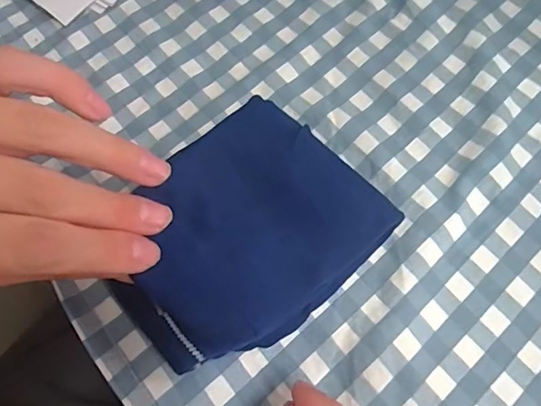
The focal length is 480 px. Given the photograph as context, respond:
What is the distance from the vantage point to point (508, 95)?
0.250 m

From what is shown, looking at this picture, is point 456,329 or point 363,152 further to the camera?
point 363,152

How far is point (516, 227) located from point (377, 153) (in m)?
0.073

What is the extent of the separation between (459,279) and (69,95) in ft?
0.587

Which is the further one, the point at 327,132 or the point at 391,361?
the point at 327,132

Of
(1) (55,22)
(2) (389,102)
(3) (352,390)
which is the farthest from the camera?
(1) (55,22)

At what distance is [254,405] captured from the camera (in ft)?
0.651

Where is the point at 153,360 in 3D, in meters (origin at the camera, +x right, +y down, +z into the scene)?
(-0.051, 0.068, 0.206)

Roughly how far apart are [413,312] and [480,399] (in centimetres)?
4.3

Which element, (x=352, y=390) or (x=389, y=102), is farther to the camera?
(x=389, y=102)

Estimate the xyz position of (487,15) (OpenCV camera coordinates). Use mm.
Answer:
(124, -107, 272)

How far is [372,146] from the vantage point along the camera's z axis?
0.793ft

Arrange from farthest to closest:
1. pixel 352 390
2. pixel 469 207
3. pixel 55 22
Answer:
pixel 55 22 > pixel 469 207 > pixel 352 390

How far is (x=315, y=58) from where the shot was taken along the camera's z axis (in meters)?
0.269

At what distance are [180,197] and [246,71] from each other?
0.336 feet

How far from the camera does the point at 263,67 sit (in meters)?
0.263

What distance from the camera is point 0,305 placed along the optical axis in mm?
572

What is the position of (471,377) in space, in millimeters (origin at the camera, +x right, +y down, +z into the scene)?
(84, 73, 200)

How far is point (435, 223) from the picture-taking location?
0.222 meters

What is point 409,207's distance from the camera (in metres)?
0.229

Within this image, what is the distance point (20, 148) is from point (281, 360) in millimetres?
131

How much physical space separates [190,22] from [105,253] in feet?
0.547

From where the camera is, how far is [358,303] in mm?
214
